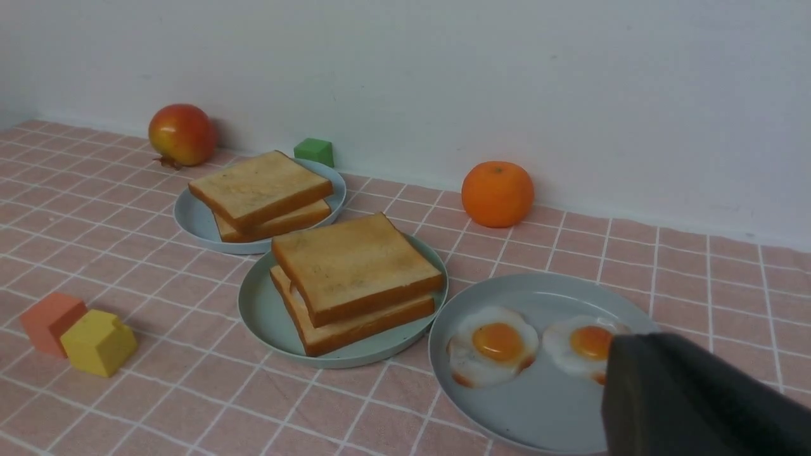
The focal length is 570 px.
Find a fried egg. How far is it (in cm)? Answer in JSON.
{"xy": [494, 342], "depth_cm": 46.2}
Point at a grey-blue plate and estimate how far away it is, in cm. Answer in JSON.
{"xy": [536, 412], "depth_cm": 41.5}
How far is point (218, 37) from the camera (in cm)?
69.8
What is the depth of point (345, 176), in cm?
72.0
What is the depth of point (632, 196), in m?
0.614
